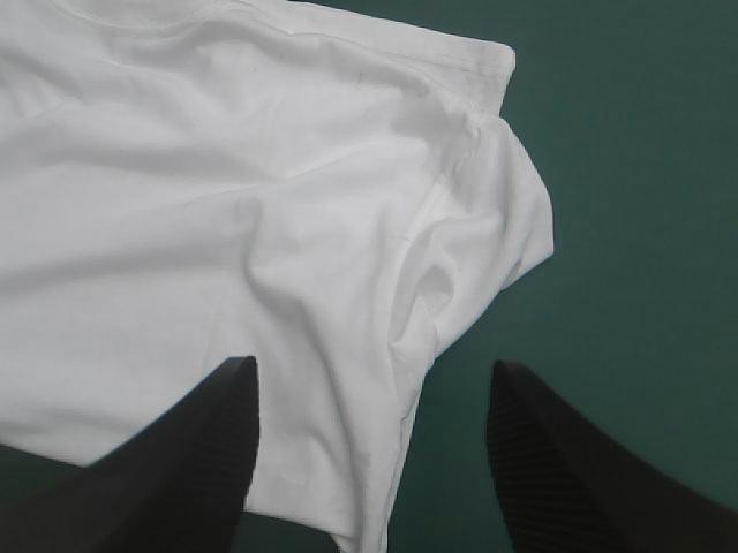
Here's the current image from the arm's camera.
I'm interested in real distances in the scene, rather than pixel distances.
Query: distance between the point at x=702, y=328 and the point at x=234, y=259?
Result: roughly 11.4 inches
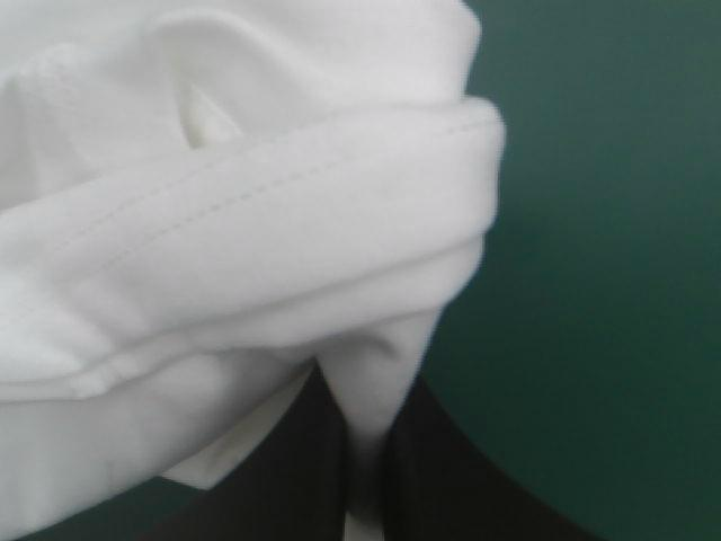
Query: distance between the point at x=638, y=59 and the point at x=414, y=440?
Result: roughly 4.6 inches
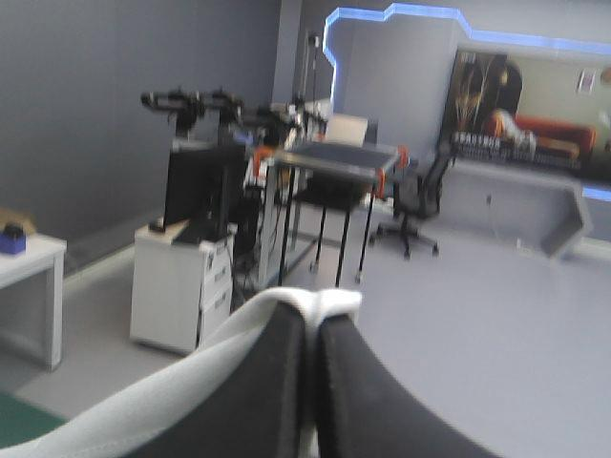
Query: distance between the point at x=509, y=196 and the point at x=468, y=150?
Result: roughly 28.0 inches
